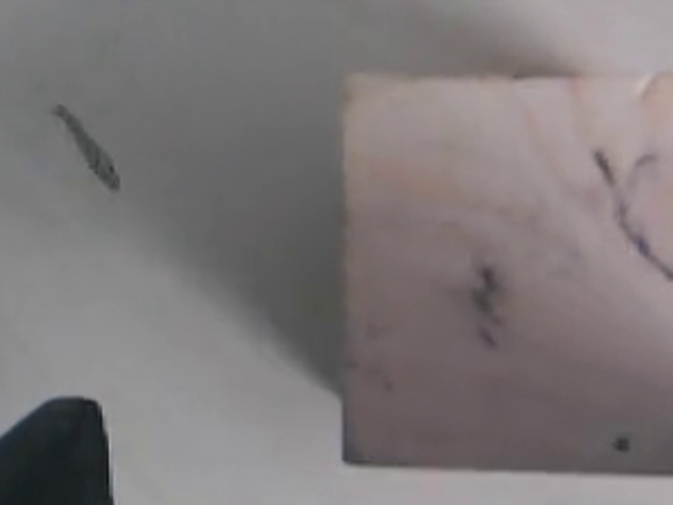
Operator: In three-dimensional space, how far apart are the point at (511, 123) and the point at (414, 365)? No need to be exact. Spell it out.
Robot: Twenty-five millimetres
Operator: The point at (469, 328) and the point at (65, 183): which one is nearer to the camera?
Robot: The point at (469, 328)
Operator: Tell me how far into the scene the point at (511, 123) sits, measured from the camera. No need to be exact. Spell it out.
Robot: One hundred five millimetres
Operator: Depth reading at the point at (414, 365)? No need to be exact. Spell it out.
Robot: One hundred six millimetres
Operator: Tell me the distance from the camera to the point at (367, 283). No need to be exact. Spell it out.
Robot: One hundred six millimetres
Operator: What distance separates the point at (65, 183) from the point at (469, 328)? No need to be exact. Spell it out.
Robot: Sixty-eight millimetres
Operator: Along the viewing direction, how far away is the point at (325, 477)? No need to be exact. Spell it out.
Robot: One hundred forty-five millimetres
